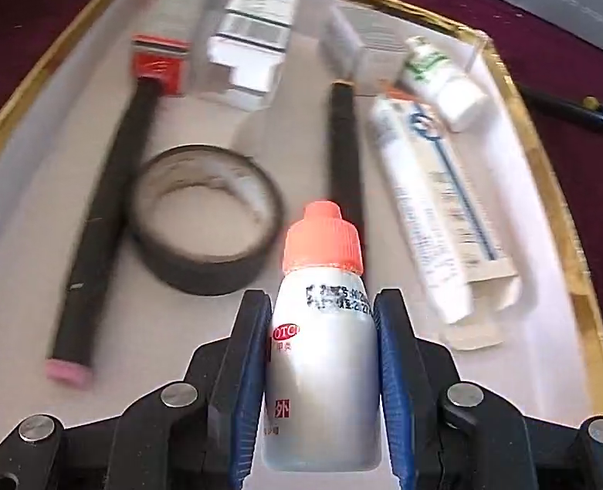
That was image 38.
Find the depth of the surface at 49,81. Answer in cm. 16.1
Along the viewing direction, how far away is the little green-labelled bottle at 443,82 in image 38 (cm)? 24.7
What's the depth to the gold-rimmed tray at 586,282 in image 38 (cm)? 16.7
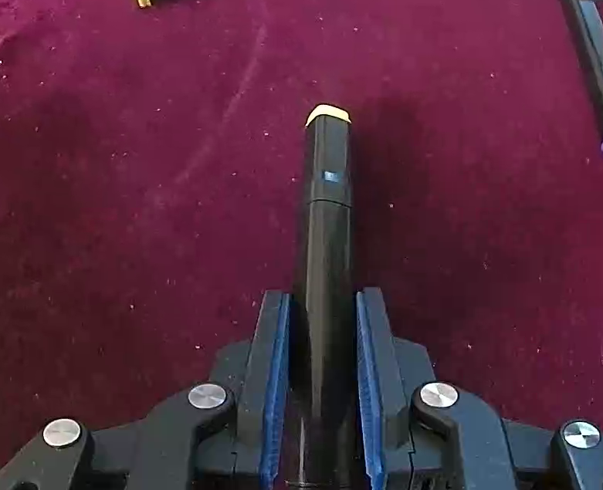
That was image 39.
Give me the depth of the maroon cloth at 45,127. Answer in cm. 16.8
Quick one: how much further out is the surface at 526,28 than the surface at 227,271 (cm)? 3.7
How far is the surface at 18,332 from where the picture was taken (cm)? 13.2
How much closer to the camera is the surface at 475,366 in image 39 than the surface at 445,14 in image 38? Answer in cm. 25.5
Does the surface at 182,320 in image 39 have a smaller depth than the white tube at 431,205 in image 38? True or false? true
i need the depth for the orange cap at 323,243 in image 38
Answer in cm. 11.9
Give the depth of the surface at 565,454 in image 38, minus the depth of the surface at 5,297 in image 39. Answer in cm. -7.0
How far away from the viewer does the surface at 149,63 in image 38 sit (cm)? 19.9
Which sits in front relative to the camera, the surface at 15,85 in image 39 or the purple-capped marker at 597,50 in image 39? purple-capped marker at 597,50 in image 39
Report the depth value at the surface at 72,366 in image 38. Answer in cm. 12.6
